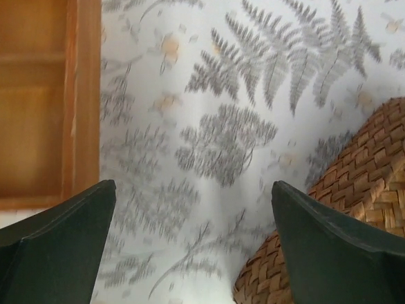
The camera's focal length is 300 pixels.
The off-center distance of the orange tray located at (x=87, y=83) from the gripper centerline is 6.8 centimetres to the left.
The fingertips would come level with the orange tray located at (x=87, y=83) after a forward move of 7.0 centimetres.
